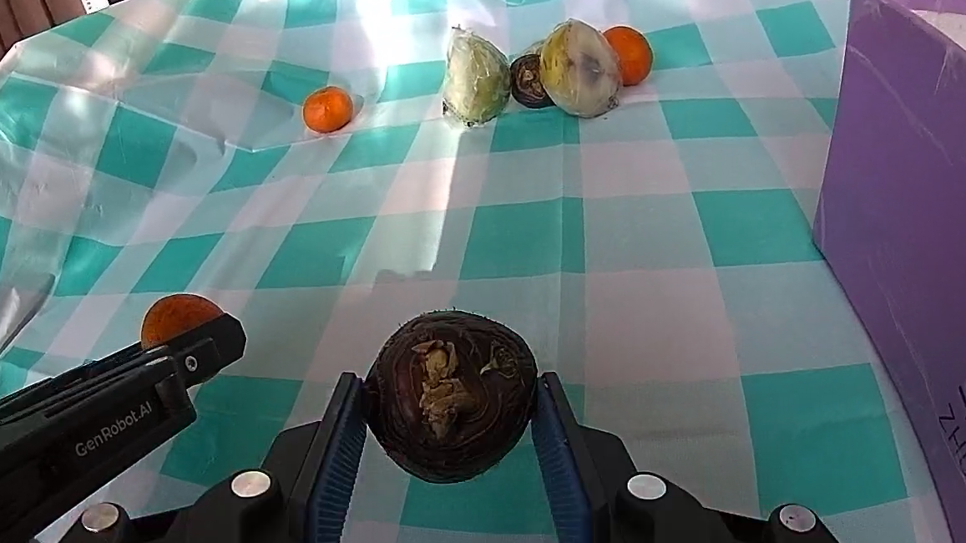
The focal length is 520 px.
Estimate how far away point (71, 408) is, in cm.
9.0
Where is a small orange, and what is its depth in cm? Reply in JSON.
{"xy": [633, 48], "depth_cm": 32.3}
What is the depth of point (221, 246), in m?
0.307
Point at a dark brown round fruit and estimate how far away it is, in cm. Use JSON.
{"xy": [452, 384], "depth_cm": 10.8}
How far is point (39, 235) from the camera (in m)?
0.308
